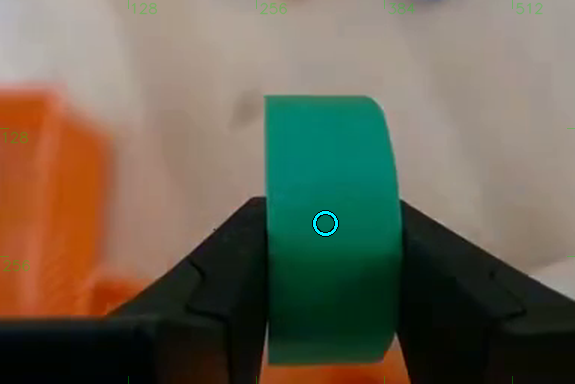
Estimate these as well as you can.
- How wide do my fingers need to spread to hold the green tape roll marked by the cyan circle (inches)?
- 1.0 inches
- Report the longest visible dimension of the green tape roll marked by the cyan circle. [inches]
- 2.1 inches
